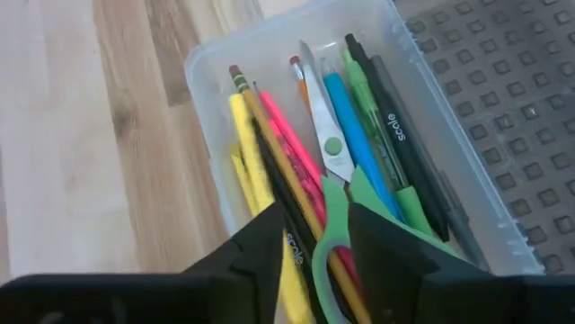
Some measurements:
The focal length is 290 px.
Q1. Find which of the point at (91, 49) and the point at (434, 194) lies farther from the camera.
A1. the point at (91, 49)

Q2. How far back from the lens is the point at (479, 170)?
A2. 5.9 inches

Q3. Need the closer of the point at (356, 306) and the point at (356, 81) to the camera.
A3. the point at (356, 306)

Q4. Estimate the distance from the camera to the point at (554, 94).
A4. 7.3 inches

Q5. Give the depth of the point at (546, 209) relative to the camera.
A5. 6.7 inches

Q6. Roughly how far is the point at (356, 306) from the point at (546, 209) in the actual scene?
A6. 5.0 inches

